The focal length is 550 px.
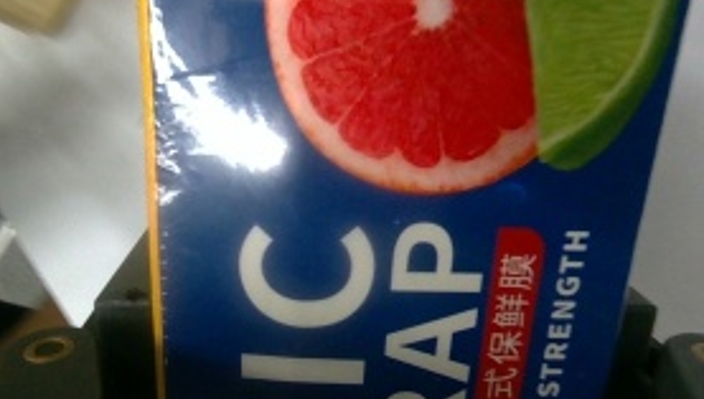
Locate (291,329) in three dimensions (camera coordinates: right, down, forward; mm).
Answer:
(-6, 13, 56)

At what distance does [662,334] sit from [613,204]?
0.139 metres

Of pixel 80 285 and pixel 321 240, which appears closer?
pixel 321 240

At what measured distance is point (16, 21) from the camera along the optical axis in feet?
0.998

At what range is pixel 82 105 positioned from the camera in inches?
11.78

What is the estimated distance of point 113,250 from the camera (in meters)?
0.269

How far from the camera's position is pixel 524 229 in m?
0.055

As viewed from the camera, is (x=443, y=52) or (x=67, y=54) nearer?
(x=443, y=52)

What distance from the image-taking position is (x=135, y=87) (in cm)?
28.3

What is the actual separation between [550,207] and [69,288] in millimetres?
283

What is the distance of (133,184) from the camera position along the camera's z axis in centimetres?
27.1

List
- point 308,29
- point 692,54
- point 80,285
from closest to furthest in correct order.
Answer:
point 308,29, point 692,54, point 80,285

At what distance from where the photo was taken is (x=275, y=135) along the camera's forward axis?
0.168 ft

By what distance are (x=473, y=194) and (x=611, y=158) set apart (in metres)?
0.013

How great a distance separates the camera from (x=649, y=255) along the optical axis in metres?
0.176

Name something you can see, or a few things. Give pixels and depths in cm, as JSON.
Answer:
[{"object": "box", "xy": [415, 237], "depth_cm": 5.5}]

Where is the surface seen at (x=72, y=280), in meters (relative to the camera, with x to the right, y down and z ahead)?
(-0.149, 0.043, 0.278)

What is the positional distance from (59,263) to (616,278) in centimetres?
29.4
